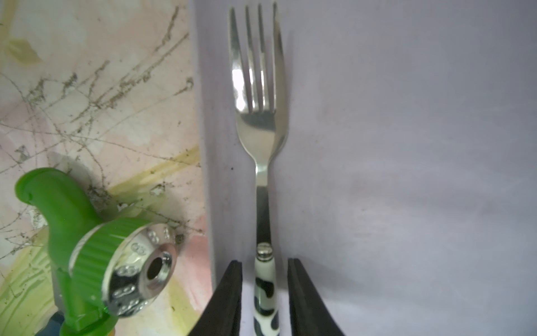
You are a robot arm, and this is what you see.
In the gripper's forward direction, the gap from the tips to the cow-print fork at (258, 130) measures 20 millimetres.
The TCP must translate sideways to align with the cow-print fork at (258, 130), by 3 millimetres left.
